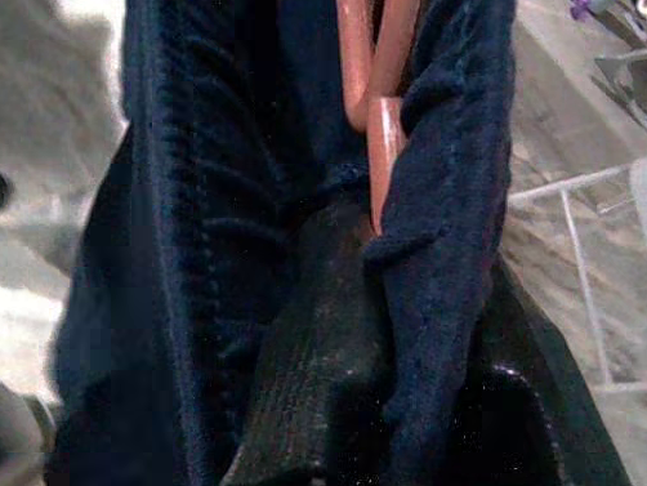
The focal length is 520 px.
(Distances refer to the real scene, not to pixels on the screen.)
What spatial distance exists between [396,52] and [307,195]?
0.041 meters

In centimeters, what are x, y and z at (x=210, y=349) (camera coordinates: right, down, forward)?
(-1.7, 1.6, 7.9)

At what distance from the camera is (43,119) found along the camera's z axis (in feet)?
2.654

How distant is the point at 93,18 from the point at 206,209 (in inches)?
36.77

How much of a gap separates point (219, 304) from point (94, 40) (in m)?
0.924

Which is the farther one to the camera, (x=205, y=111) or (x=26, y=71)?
(x=26, y=71)

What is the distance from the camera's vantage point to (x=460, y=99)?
2.49 inches

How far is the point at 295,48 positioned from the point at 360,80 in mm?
40

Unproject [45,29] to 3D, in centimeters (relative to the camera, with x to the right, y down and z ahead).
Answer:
(-44.0, -34.0, 83.6)

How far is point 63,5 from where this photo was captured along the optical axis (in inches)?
33.61

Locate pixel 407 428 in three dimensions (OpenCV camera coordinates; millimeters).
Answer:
(9, 20, 57)

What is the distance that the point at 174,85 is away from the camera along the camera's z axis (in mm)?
97

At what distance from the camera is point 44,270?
76.9cm

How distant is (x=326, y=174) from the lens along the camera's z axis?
0.360ft

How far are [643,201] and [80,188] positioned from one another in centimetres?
86.9

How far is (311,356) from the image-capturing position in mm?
59

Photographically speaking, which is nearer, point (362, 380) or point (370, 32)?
point (362, 380)

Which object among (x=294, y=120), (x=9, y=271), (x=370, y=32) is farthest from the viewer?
(x=9, y=271)

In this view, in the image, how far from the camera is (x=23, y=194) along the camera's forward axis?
77.9 centimetres

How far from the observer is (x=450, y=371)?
0.183 feet

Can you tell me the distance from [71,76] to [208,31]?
2.785ft

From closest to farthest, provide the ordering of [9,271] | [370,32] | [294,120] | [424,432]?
[424,432], [370,32], [294,120], [9,271]

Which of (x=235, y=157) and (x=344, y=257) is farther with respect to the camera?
(x=235, y=157)
